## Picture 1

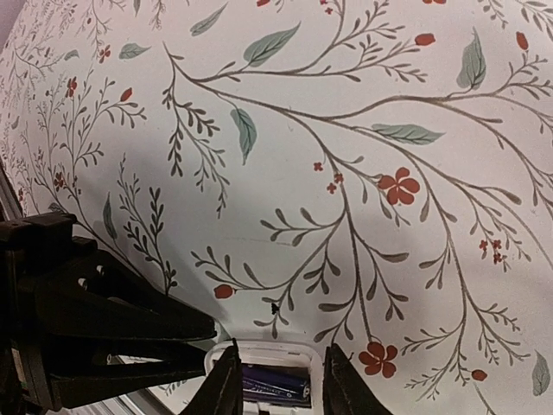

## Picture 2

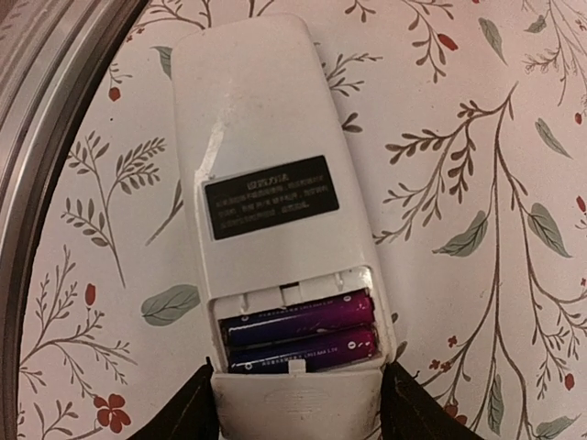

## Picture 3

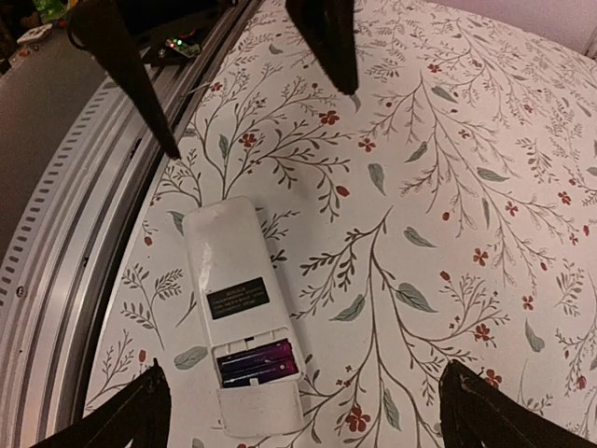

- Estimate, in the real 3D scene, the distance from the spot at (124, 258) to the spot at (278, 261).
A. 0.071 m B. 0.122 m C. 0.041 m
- B. 0.122 m
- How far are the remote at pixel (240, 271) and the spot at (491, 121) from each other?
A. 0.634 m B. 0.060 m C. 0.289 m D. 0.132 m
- C. 0.289 m
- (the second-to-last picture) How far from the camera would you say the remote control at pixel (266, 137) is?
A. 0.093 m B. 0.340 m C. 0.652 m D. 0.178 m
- A. 0.093 m
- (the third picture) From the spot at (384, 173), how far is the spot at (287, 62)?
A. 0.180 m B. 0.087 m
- A. 0.180 m
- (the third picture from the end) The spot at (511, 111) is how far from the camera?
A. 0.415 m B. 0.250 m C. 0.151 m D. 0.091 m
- D. 0.091 m
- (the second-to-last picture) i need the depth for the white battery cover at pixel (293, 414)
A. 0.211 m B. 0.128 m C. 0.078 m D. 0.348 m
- C. 0.078 m
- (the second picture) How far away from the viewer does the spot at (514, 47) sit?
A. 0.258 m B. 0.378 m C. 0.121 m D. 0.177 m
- C. 0.121 m
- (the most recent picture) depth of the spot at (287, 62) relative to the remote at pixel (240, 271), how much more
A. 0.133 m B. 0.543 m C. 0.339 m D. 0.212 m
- A. 0.133 m
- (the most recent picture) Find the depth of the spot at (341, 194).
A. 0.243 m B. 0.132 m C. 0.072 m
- A. 0.243 m
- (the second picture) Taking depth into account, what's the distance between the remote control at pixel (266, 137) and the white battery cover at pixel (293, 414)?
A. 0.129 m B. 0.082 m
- B. 0.082 m
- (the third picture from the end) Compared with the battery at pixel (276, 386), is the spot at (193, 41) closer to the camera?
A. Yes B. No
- B. No
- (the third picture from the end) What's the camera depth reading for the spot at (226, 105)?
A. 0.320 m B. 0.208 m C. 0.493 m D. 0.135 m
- D. 0.135 m
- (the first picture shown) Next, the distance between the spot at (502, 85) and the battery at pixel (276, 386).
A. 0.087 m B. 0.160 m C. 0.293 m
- B. 0.160 m
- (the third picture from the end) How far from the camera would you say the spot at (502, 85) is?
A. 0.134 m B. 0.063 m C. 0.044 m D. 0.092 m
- D. 0.092 m
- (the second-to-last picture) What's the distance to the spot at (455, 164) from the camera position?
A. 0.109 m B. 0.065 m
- A. 0.109 m
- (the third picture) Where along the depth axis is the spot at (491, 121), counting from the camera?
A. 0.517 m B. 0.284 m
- B. 0.284 m
